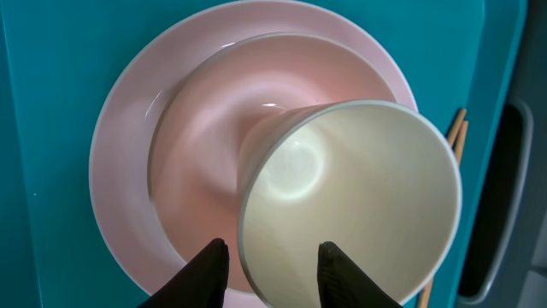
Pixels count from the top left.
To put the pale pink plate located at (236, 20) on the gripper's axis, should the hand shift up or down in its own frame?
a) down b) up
b
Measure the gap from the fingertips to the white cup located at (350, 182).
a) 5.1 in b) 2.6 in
b
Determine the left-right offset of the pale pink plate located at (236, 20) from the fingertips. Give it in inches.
Left by 0.7 in
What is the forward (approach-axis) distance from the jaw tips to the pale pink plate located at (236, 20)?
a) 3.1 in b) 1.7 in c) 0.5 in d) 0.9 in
a
